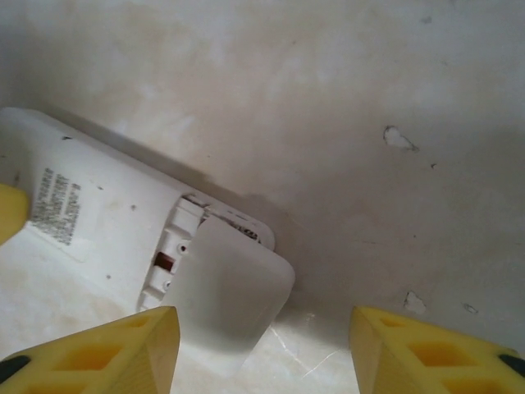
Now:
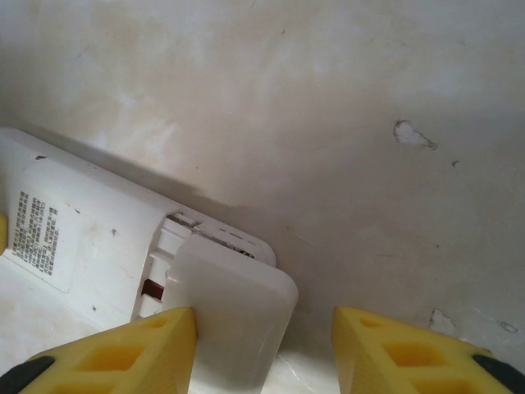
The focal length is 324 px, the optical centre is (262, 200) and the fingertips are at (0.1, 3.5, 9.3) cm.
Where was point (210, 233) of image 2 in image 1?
[219, 213]
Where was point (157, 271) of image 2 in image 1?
[170, 244]
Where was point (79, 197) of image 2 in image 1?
[102, 175]
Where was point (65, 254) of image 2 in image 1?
[84, 226]
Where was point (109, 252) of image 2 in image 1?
[127, 225]
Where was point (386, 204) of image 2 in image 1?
[373, 198]
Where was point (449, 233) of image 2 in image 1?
[425, 225]
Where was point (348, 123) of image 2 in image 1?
[345, 126]
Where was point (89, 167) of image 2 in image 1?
[110, 149]
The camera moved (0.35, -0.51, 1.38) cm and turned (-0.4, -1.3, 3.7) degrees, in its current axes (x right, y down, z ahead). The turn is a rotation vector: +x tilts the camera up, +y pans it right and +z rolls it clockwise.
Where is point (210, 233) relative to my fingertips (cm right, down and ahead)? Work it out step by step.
Same point in image 1: (219, 213)
Lens distortion: small
Without the rotation = (219, 213) rotated by (0.4, 1.3, -3.7) degrees = (227, 213)
Disparity in y = 213 − 233 = -20 px
Pixels from centre = 213 − 200 = 13 px
Depth = (focal length × move down − pixels from centre × move ahead) / disparity = (324 × (-0.51) − 13 × 1.38) / (-20) = (-165.24 − 17.94) / (-20) = -183.18 / (-20) = 9.2 cm
Right of the camera = (x − centre x) × depth / focal length = (210 − 262) × 9.2 / 324 = -1.5 cm
Down from the camera = (y − centre y) × depth / focal length = (233 − 200) × 9.2 / 324 = 0.9 cm
Offset = (right, down, depth) − fingertips = (-1.5, 0.9, 9.2) − (0.1, 3.5, 9.3) = (-1.6, -2.6, -0.1) cm
Between the fingers? no
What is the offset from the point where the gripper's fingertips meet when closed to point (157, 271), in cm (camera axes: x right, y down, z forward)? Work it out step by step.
Same point in image 1: (170, 244)
Lens distortion: small
Without the rotation = (170, 244) rotated by (0.4, 1.3, -3.7) degrees = (181, 247)
Disparity in x = 181 − 157 = 24 px
Pixels from centre = 181 − 262 = -81 px
Depth = (focal length × move right − pixels from centre × move ahead) / disparity = (324 × 0.35 − (-81) × 1.38) / 24 = (113.4 − (-111.78)) / 24 = 225.18 / 24 = 9.4 cm
Right of the camera = (x − centre x) × depth / focal length = (157 − 262) × 9.4 / 324 = -3.0 cm
Down from the camera = (y − centre y) × depth / focal length = (271 − 200) × 9.4 / 324 = 2.1 cm
Offset = (right, down, depth) − fingertips = (-3.0, 2.1, 9.4) − (0.1, 3.5, 9.3) = (-3.1, -1.4, 0.1) cm
Between the fingers? maybe
